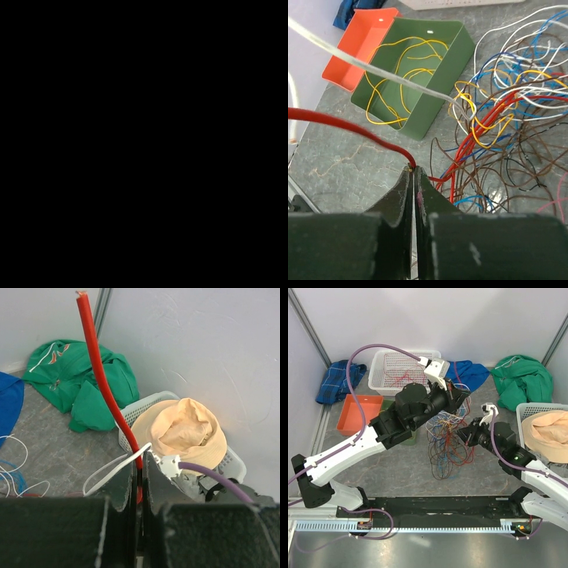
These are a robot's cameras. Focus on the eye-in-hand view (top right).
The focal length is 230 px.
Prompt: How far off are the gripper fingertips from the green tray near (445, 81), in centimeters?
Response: About 26 cm from the green tray near (445, 81).

